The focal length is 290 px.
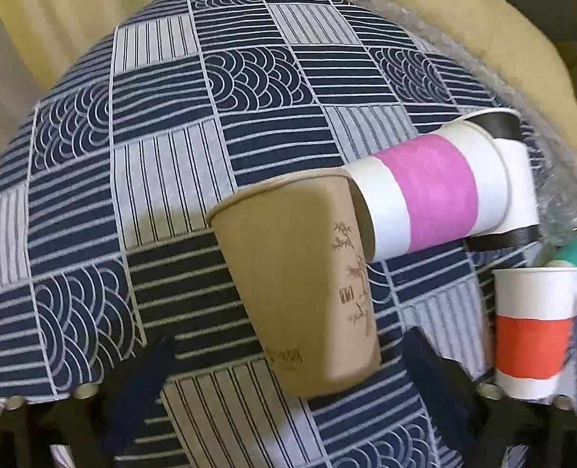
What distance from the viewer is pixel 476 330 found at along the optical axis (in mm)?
178

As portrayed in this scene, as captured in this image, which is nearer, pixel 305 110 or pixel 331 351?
pixel 331 351

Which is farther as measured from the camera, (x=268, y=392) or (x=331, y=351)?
(x=268, y=392)

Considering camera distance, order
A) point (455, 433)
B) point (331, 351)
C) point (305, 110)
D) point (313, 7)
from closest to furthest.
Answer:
point (455, 433), point (331, 351), point (305, 110), point (313, 7)

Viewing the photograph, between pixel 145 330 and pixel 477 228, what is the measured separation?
194mm

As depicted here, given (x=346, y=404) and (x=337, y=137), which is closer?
(x=346, y=404)

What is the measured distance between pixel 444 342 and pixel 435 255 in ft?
0.200

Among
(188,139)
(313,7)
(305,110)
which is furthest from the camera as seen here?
(313,7)

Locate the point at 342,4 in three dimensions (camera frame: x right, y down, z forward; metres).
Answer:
(0.059, -0.260, 0.252)

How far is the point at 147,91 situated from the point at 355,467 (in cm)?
29.5

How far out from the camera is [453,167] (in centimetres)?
13.2

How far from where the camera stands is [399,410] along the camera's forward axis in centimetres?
15.4

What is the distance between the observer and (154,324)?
145 millimetres

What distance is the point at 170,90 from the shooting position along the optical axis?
185 millimetres

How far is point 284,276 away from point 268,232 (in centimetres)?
1.7

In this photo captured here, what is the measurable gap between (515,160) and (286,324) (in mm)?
173

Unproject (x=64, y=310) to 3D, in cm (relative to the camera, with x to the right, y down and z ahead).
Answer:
(-13.5, 4.4, 13.4)

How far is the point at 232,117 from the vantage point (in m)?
0.186

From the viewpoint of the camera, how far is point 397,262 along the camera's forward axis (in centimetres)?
18.0

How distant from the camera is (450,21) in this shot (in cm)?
36.1

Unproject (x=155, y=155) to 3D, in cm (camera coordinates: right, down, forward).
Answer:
(-8.5, -5.1, 17.0)

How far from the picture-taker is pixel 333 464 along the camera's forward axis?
0.449 ft

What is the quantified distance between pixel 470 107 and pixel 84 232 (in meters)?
0.352
